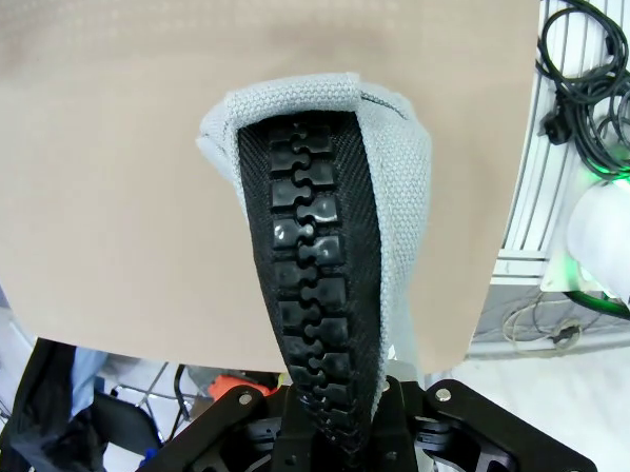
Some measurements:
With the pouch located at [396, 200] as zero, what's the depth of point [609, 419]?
~43.6 inches
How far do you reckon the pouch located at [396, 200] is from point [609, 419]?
~74.2 inches
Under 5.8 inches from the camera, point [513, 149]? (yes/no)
no
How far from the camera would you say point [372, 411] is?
~3.3 inches
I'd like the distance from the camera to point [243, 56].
~10.2 inches
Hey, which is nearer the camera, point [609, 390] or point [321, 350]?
point [321, 350]
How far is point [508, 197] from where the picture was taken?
~11.9 inches
